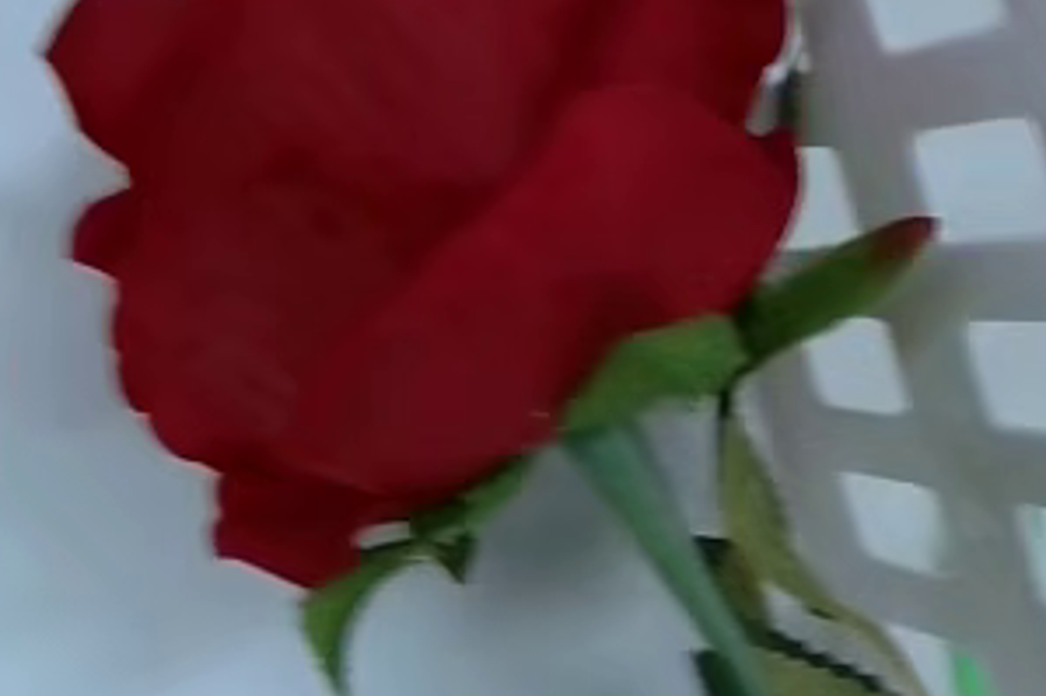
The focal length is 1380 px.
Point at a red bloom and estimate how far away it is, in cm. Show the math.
Location: (393, 197)
Edges: (112, 324), (781, 29)
Size in pixels = sqrt((781 - 112)**2 + (324 - 29)**2) = 731 px
Real size ~ 7.2 cm
Distance = focal length * real size / size in pixels = 1380 * 7.2 / 731 = 13.6 cm
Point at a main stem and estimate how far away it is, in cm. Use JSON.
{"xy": [624, 470], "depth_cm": 15.0}
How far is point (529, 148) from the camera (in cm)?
13.2
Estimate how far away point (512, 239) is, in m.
0.126
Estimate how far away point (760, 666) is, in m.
0.152
